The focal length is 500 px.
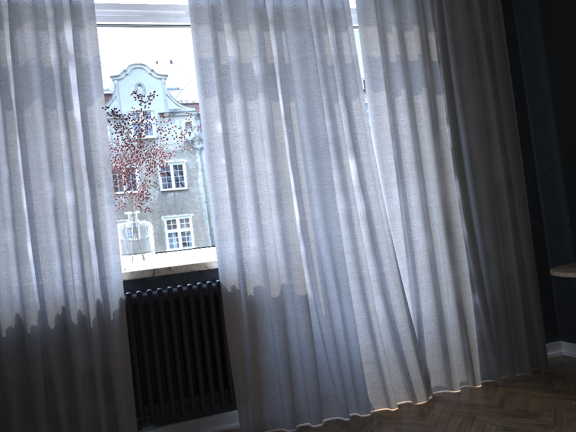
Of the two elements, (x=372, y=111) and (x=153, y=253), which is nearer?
(x=153, y=253)

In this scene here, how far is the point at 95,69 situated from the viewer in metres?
2.31

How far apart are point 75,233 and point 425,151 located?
5.87 ft

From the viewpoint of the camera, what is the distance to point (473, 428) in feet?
6.99

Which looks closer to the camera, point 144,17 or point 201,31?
point 201,31

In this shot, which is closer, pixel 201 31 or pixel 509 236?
pixel 201 31

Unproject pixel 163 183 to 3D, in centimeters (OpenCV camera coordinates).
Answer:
(-67, -17, 272)

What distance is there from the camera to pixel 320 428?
2340 millimetres

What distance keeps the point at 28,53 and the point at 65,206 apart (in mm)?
699

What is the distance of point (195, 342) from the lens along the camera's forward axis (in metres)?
2.34

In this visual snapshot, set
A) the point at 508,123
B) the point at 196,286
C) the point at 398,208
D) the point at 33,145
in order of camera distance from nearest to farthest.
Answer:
the point at 33,145 < the point at 196,286 < the point at 398,208 < the point at 508,123

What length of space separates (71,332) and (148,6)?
1753 millimetres

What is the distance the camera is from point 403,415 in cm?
239

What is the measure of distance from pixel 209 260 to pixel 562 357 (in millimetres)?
2179

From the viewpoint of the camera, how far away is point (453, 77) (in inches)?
110

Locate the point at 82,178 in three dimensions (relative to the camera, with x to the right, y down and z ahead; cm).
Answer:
(-91, -17, 225)

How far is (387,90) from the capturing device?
2.68 meters

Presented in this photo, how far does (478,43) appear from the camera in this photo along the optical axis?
287cm

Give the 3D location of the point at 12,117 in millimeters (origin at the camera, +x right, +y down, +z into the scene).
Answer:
(-1172, -419, 2150)

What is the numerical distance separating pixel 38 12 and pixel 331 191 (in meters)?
1.54

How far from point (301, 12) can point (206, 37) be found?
51 cm

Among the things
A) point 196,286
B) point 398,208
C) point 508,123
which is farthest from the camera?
point 508,123

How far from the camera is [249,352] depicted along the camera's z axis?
2344 mm
